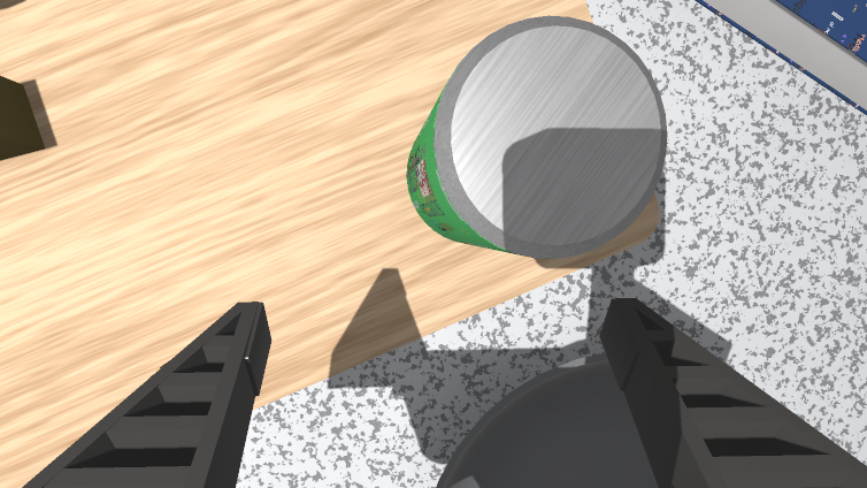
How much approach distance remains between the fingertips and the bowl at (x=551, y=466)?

5.2 cm

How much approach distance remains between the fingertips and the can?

3.6 cm

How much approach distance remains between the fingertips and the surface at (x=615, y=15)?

18.4 cm

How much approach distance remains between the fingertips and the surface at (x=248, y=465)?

5.2 cm

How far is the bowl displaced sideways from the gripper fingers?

6.6 cm to the right

